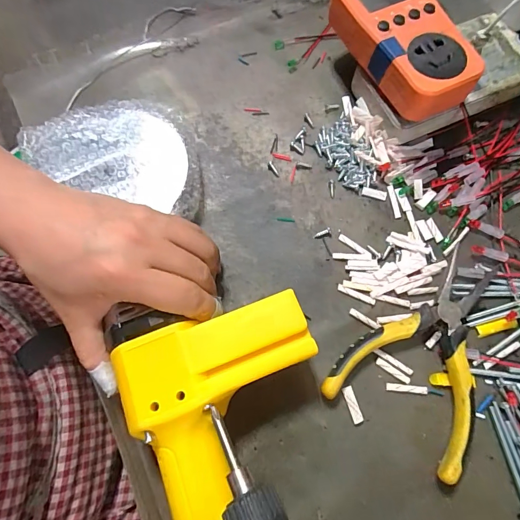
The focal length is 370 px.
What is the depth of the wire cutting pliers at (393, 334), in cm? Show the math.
Edges: (458, 247), (444, 488)
True span across the view ≈ 16.7 cm
Span in pixels = √((458 - 444)² + (488 - 247)²) = 241 px
Depth = focal length × true span / span in pixels = 370 × 16.7 / 241 = 25.6 cm
